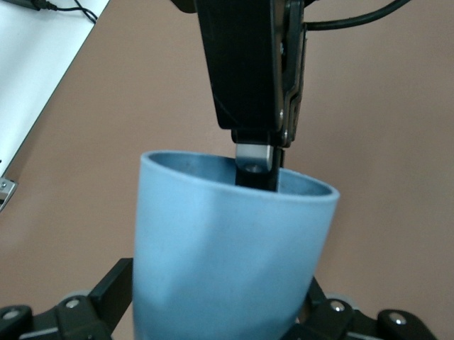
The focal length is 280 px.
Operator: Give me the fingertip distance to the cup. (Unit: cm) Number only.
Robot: 7.5
